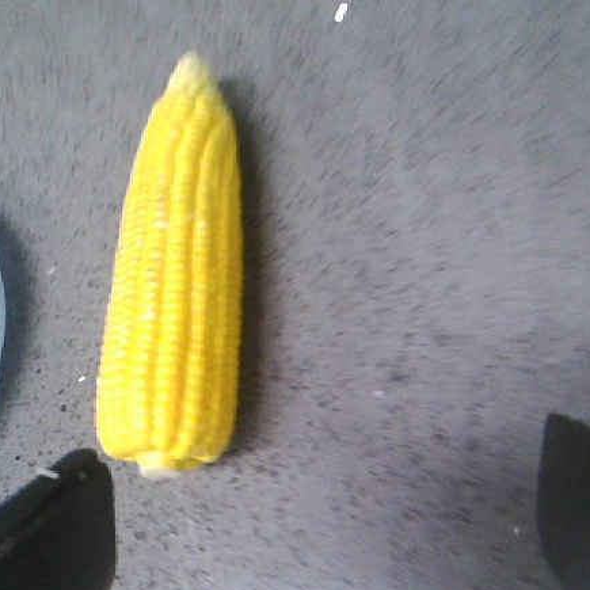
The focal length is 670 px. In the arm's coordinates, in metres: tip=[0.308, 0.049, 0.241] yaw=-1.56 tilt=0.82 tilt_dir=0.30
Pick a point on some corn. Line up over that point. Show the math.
Corn: at (166, 399)
Spot straight below the gripper: (448, 548)
Offset right in the image ≈ -0.081 m
Offset up in the image ≈ 0.047 m
Image right, in the arm's axes = (cos(yaw), sin(yaw)) = (cos(-1.56), sin(-1.56)) = (0.011, -1.000)
Image up, in the arm's axes = (-sin(yaw), cos(yaw)) = (1.000, 0.011)
Move = offset right · image right + offset up · image up = -0.081 · (0.011, -1.000) + 0.047 · (1.000, 0.011) = (0.046, 0.082) m
New position = tip + move = (0.308, 0.049) + (0.046, 0.082) = (0.354, 0.131) m
Length of the move = √(0.046² + 0.082²) = 0.094 m
Lined up to begin with (within 0.02 m)? 0.094 ≥ 0.02, so no
